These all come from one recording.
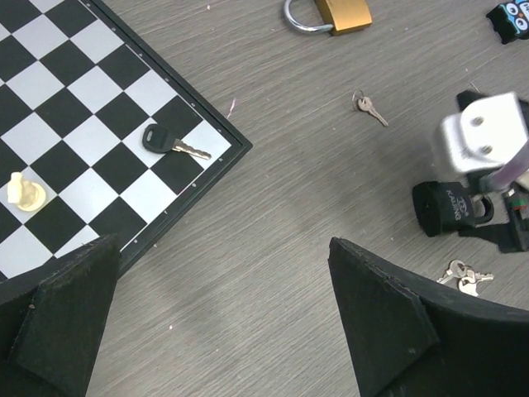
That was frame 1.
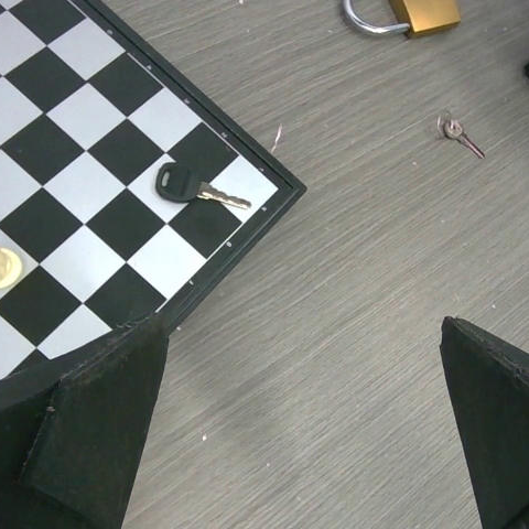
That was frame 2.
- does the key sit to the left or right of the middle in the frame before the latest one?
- left
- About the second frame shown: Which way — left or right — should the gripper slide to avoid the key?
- right
